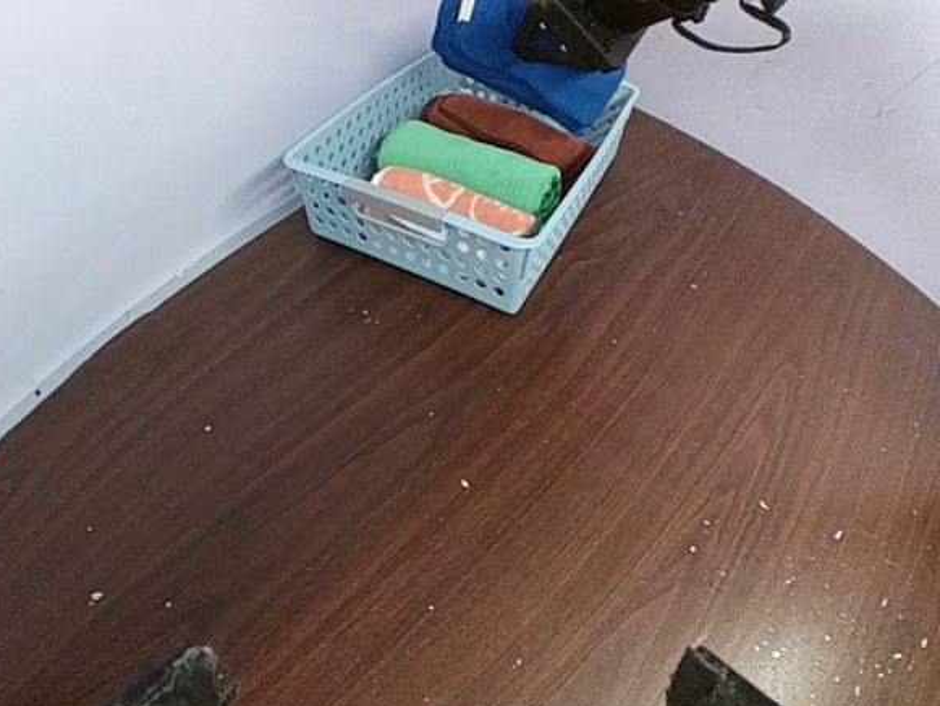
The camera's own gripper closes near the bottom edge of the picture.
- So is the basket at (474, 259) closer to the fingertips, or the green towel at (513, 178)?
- The basket
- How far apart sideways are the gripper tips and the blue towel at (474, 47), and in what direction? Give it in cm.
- Right by 2.5 centimeters
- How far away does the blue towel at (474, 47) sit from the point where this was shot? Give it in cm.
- 35.8 centimeters
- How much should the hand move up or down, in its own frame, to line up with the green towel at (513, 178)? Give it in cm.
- Up by 8.4 centimeters
